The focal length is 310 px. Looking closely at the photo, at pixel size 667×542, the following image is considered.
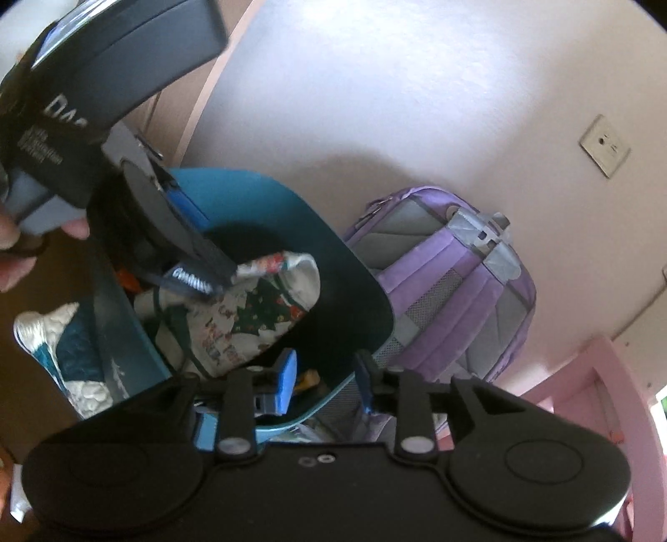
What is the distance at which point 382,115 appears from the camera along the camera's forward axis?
50.4cm

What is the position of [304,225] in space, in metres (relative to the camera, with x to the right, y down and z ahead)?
(-0.027, -0.065, 0.337)

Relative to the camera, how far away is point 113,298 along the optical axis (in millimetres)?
152

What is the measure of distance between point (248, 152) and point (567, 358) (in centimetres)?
83.3

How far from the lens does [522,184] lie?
43.3 cm

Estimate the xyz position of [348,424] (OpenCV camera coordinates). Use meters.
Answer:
(0.031, 0.223, 0.458)

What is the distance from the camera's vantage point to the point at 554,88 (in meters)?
0.338

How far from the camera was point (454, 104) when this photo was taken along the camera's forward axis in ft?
1.439

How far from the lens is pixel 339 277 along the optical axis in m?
0.329

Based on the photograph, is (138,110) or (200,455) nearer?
(200,455)

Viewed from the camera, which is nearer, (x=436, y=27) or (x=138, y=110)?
(x=436, y=27)

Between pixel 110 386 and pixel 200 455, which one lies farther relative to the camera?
pixel 110 386

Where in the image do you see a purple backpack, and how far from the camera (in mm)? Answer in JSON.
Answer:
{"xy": [450, 292], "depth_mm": 436}

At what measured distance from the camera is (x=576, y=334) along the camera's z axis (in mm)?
448

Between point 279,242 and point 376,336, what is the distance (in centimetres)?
16.2

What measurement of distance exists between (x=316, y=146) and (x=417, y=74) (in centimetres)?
25.2

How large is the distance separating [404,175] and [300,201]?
0.926 feet

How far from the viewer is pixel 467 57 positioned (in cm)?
39.1
